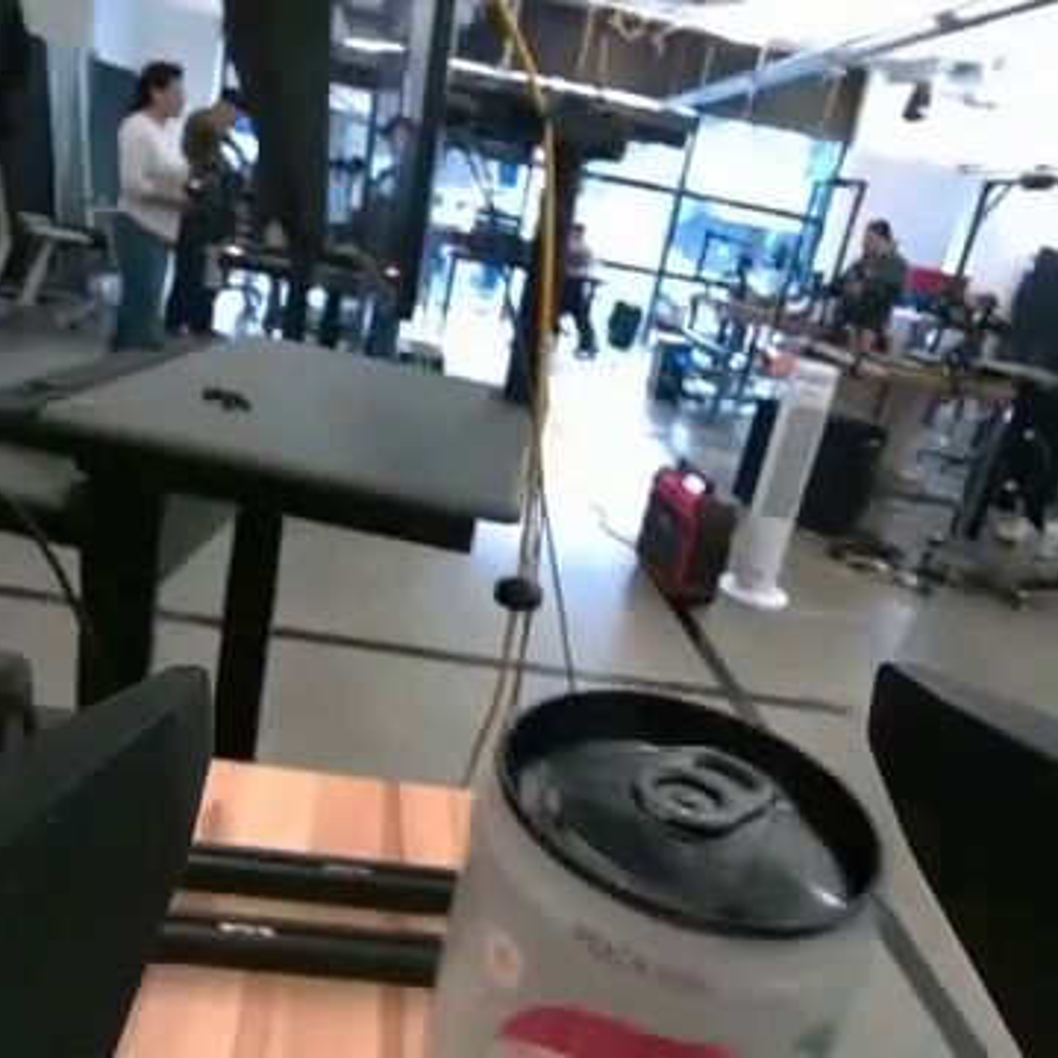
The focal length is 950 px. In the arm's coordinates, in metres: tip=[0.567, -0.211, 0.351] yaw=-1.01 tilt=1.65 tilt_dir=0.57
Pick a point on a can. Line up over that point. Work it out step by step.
Can: at (662, 930)
Where the gripper would land: (510, 860)
Gap right in the image ≈ 0.017 m
Gap up in the image ≈ -0.008 m
Image right, in the arm's axes = (cos(yaw), sin(yaw)) = (cos(-1.01), sin(-1.01)) = (0.532, -0.847)
Image up, in the arm's axes = (-sin(yaw), cos(yaw)) = (0.847, 0.532)
Move = gap right × image right + gap up × image up = 0.017 × (0.532, -0.847) + (-0.008) × (0.847, 0.532) = (0.002, -0.019) m
New position = tip + move = (0.567, -0.211) + (0.002, -0.019) = (0.569, -0.230) m
Length of the move = √(0.002² + (-0.019)²) = 0.019 m
Already lined up (within 0.02 m)? 0.019 < 0.02, so yes
